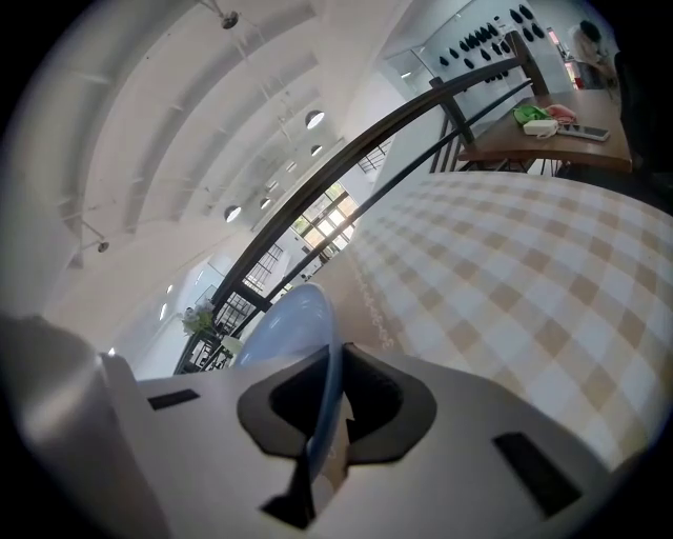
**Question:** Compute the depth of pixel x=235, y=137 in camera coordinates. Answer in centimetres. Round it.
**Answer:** 283 cm.

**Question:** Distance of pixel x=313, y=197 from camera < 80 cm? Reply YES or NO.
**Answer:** YES.

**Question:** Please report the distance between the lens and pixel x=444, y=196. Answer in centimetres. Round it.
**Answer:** 36 cm.

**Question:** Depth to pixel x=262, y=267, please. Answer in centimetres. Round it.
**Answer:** 597 cm.

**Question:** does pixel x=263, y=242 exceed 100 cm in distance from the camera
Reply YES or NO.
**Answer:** NO.

